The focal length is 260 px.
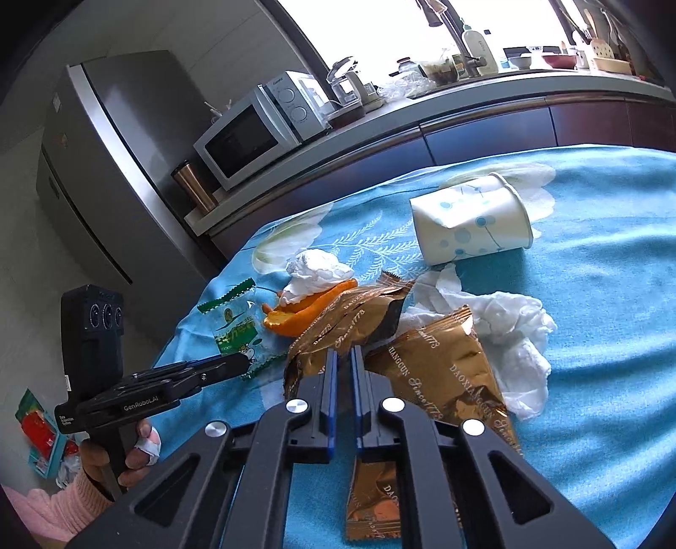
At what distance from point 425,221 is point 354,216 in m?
0.18

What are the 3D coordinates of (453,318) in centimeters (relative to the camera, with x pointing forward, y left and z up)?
(12.0, -5.7, -1.3)

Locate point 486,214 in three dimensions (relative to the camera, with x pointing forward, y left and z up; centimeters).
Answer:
(13.9, -9.2, 4.9)

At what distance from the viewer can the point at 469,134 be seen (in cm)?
43.8

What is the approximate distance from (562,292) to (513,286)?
35 mm

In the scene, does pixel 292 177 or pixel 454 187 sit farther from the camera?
pixel 292 177

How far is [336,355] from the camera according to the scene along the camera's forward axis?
11.3 centimetres

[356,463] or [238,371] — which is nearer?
[356,463]

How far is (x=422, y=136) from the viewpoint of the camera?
1.560 feet

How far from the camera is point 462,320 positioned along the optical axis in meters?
0.11

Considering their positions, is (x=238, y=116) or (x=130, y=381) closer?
(x=130, y=381)

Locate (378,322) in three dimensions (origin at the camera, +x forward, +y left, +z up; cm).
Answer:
(12.7, -1.9, -1.5)

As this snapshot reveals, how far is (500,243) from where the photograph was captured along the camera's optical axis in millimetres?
138

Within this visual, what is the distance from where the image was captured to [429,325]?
0.13m

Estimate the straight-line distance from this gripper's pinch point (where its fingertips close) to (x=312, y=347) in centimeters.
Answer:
1.8

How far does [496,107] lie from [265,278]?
0.58 m

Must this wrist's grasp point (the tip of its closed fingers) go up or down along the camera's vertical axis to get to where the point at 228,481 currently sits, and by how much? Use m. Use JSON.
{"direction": "down", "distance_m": 0.017}

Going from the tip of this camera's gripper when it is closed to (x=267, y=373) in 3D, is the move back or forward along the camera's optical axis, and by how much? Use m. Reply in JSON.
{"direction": "forward", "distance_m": 0.069}

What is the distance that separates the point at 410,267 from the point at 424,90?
34.69 inches

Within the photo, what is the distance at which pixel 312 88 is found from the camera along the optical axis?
675mm

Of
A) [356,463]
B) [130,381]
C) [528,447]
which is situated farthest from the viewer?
[130,381]

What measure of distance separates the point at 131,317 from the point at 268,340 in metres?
1.49

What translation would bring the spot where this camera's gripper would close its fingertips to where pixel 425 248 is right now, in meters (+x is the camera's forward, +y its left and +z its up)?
(0.037, -0.057, 0.067)

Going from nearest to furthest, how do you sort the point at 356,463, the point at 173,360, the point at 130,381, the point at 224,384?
the point at 356,463 < the point at 130,381 < the point at 224,384 < the point at 173,360

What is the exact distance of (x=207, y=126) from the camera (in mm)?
890

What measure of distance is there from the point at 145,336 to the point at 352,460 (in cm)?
168.3

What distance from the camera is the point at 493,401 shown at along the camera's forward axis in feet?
0.28
